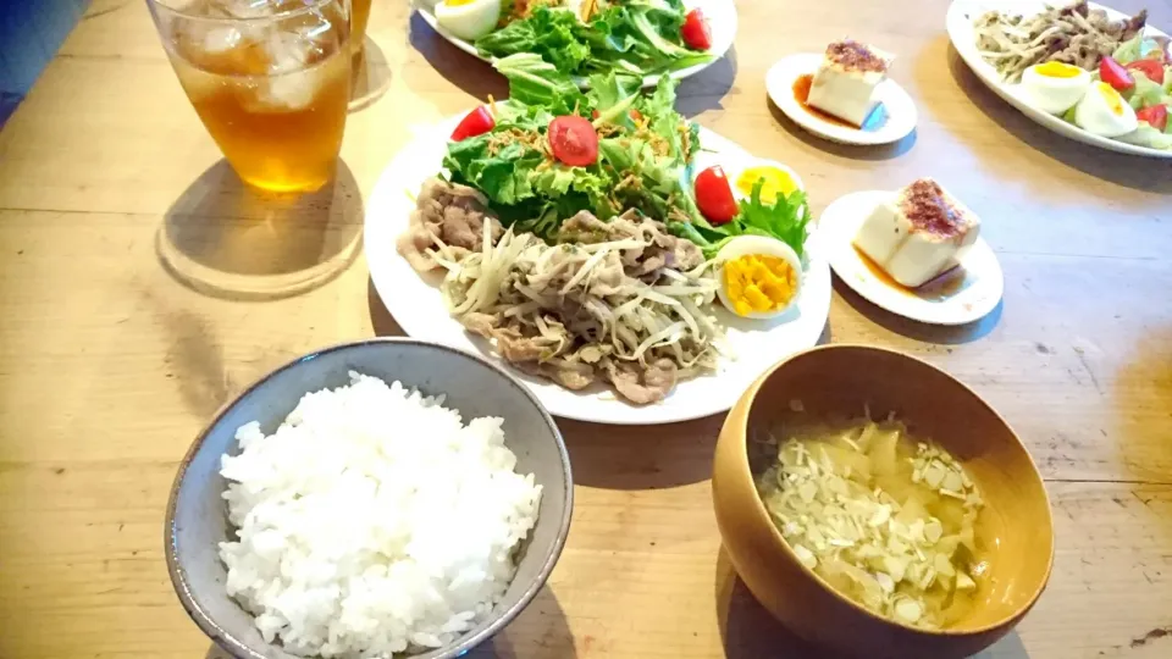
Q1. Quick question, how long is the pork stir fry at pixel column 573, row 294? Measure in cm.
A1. around 15.9 cm

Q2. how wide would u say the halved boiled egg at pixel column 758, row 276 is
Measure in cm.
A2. around 4.2 cm

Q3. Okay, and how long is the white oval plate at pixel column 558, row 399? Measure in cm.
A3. around 22.5 cm

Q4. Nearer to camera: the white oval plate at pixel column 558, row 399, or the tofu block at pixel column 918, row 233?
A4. the white oval plate

